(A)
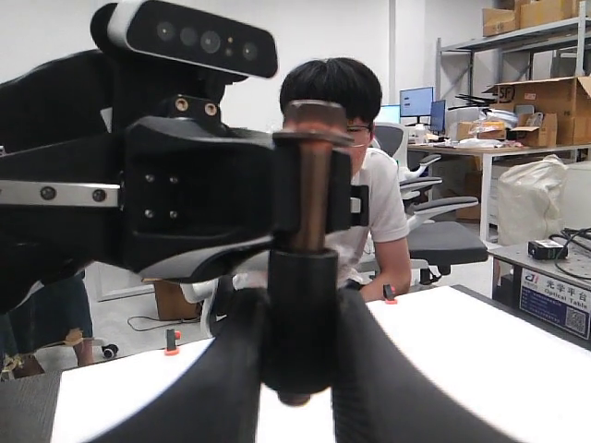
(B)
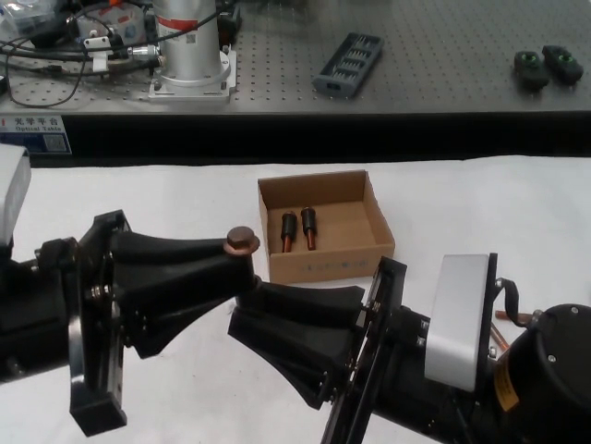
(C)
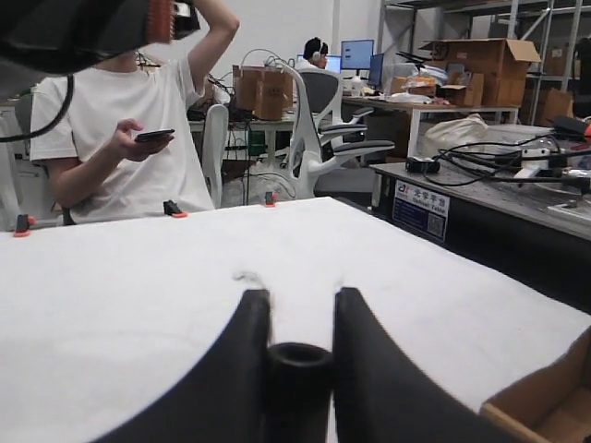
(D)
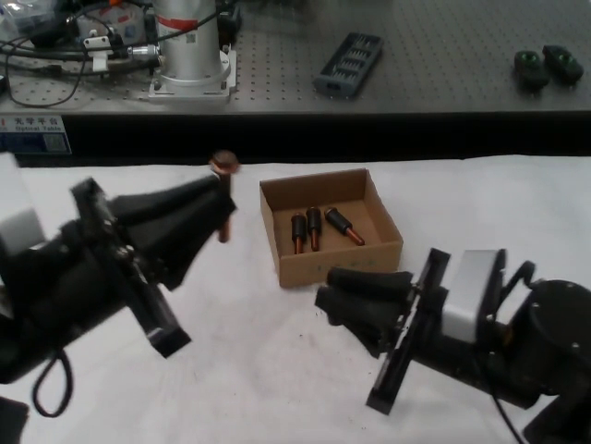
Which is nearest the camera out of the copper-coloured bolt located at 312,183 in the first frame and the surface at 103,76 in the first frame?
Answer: The copper-coloured bolt located at 312,183 in the first frame.
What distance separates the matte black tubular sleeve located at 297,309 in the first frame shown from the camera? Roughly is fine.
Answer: About 10 cm.
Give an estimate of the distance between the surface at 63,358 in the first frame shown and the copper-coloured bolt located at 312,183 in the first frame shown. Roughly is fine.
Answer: About 203 cm.
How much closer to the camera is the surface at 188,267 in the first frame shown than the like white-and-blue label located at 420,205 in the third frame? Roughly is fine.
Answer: 55 cm.
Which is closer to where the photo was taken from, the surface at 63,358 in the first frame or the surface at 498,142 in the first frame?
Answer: The surface at 63,358 in the first frame.
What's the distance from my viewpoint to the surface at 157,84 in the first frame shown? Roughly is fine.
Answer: About 19 cm.
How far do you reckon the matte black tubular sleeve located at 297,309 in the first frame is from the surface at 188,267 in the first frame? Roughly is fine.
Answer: About 6 cm.
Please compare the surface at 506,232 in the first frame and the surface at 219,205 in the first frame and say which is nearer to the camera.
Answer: The surface at 219,205 in the first frame.
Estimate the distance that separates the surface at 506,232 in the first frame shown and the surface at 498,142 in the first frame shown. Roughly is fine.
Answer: About 64 cm.
